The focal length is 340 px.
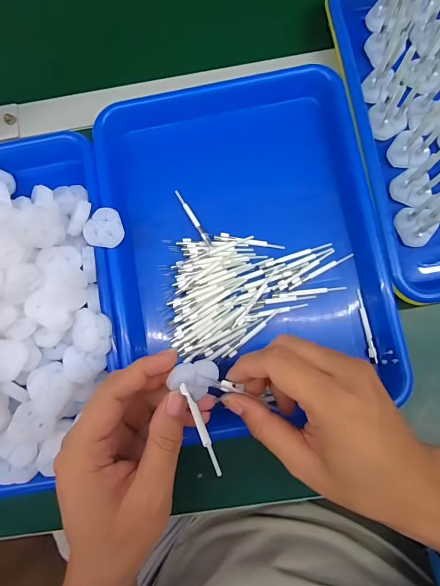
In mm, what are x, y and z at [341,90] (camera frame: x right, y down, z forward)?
(113, -190, 322)

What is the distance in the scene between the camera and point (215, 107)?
1.177ft

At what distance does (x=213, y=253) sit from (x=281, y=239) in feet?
0.248

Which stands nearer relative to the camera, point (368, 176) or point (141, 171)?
point (368, 176)

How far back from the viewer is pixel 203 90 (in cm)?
34.9

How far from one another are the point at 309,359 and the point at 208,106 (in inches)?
11.09

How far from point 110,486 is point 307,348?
153 mm

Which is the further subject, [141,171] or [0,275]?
[141,171]

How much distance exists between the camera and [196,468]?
324 millimetres

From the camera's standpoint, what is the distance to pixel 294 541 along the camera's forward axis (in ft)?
1.097

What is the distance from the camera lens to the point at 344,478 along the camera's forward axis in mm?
208

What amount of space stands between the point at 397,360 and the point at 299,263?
120 millimetres

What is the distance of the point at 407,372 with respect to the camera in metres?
0.295

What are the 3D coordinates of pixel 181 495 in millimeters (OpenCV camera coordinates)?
(-35, 184, 312)

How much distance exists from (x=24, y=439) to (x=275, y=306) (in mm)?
251

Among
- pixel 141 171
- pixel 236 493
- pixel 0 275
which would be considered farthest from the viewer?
pixel 141 171

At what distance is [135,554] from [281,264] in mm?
250

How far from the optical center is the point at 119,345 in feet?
1.028

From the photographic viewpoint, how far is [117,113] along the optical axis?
342 millimetres

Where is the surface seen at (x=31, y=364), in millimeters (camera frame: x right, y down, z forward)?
(-171, 65, 313)

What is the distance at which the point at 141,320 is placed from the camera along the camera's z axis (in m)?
0.336

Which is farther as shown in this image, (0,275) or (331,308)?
(331,308)

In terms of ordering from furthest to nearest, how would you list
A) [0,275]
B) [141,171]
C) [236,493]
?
[141,171] > [236,493] > [0,275]
